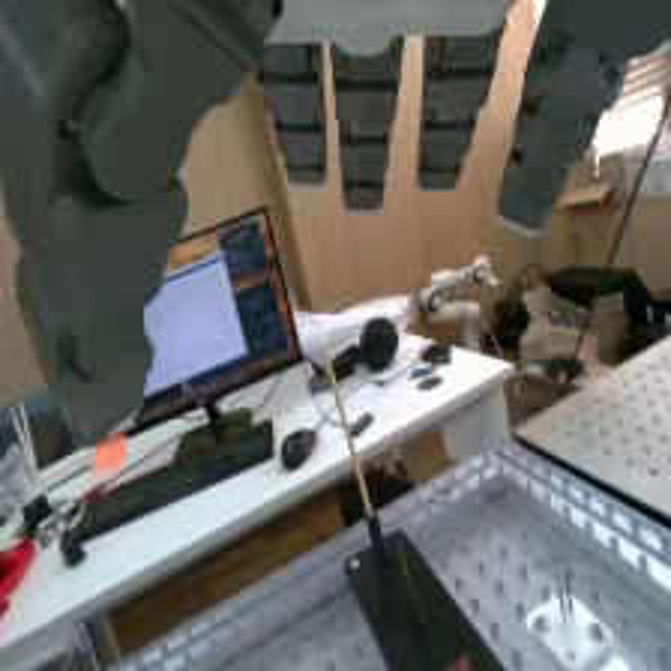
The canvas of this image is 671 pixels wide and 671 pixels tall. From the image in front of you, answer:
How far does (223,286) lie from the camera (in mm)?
1039

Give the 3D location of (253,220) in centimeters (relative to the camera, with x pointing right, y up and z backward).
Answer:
(-22.2, 21.9, -105.0)

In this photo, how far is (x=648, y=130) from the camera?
8.014 feet

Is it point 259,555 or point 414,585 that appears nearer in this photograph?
point 414,585

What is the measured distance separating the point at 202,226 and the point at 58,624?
2158 millimetres

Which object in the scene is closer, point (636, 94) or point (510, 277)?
point (636, 94)

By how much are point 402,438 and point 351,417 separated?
147 millimetres

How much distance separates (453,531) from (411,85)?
9.116ft

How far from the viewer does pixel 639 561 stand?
0.319 metres

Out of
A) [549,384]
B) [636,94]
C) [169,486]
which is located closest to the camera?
[169,486]

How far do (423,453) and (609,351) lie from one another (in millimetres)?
1182

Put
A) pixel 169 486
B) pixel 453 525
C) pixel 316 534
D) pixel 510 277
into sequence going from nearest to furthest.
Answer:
pixel 453 525 → pixel 169 486 → pixel 316 534 → pixel 510 277

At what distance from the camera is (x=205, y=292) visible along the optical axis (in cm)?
103.4

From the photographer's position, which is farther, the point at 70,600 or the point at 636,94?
the point at 636,94

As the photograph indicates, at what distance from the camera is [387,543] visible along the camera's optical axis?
420 mm

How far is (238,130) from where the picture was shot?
8.519 ft

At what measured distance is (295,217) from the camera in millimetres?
2547

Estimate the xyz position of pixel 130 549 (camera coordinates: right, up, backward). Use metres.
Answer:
(-0.377, -0.293, -0.733)

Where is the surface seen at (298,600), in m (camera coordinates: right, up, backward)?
(-0.042, -0.200, -0.407)

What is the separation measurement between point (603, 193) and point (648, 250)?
1.226 feet

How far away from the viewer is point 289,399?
3.698 feet

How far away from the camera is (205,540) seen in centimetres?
69.3

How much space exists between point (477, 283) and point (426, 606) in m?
2.634
